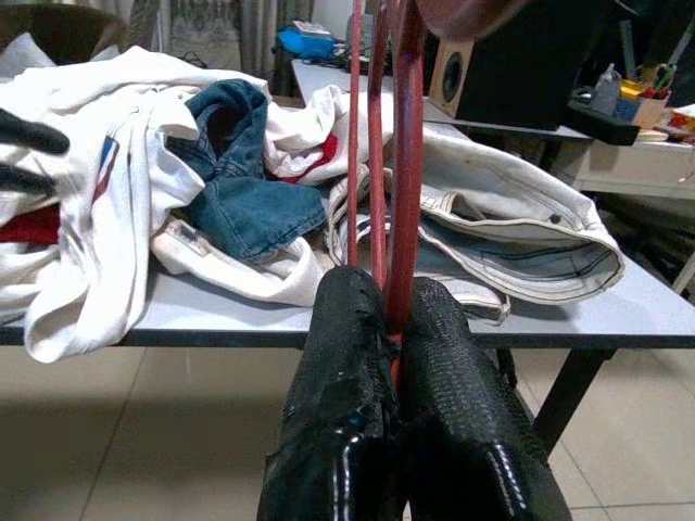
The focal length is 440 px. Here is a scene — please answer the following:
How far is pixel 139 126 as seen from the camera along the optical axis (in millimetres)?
299

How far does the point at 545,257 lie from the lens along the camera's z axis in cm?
36.3

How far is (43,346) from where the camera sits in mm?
265

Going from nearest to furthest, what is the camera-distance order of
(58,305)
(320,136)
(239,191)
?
1. (58,305)
2. (239,191)
3. (320,136)

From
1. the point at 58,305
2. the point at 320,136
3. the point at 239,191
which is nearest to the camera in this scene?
the point at 58,305

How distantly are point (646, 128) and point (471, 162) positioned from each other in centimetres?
94.6

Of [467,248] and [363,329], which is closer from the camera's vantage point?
[363,329]

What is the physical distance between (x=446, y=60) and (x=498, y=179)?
0.755 m

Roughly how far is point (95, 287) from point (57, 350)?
4.2 centimetres

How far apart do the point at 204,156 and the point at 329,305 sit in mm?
301

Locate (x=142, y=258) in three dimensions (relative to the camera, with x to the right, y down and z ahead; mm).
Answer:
(-139, -1, 299)

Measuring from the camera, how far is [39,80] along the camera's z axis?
359 millimetres

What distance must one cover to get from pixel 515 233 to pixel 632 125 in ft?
2.680

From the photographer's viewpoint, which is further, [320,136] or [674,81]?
[674,81]

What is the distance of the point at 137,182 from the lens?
0.976 ft

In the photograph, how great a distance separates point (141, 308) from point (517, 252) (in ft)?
0.966

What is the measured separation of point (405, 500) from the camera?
61mm

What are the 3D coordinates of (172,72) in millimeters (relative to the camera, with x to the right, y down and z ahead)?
(-148, -160, 371)

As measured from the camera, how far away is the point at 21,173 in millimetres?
283

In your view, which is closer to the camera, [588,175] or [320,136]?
[320,136]

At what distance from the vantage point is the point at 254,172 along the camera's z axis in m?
0.393

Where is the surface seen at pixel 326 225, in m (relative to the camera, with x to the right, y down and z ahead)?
(-0.018, -0.030, 0.373)

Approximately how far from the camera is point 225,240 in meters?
0.332
